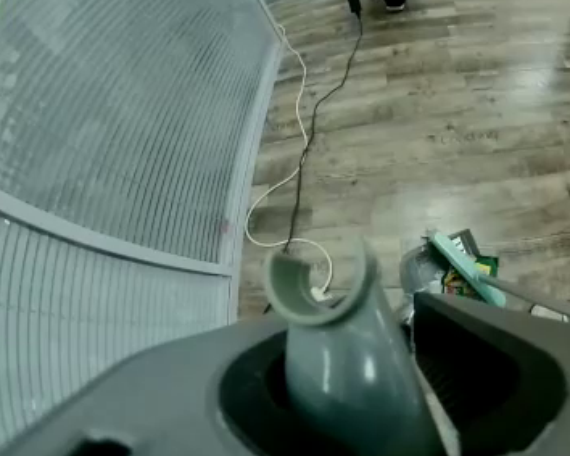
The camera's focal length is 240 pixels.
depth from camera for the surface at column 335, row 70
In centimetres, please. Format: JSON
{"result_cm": 108.6}
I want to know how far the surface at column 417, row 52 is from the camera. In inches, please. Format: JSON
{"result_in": 34.1}
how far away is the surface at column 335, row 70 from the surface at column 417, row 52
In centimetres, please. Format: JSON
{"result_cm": 44.0}
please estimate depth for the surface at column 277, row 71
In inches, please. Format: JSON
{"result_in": 51.2}
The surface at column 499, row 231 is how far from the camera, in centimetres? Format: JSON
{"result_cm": 56.7}
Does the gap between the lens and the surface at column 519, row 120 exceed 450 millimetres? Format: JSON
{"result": true}
